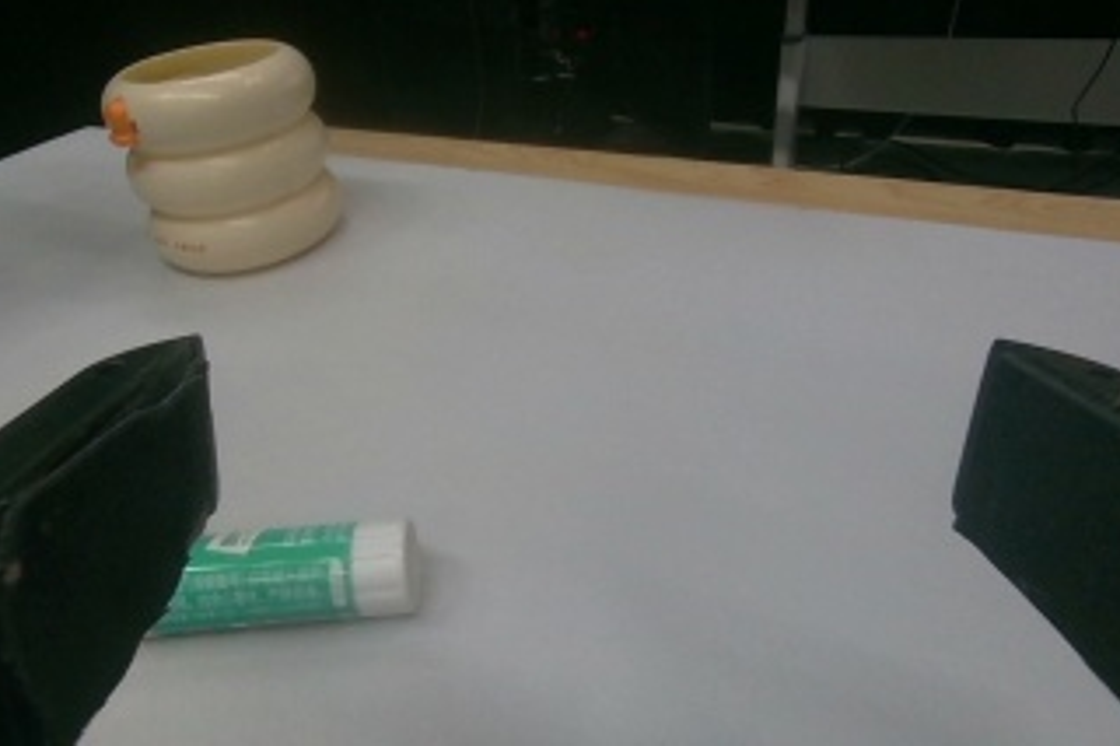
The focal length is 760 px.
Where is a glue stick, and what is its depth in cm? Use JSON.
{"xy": [292, 576], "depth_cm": 19.9}
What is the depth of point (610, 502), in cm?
23.7
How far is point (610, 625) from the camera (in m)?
0.201
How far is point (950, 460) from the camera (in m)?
0.236
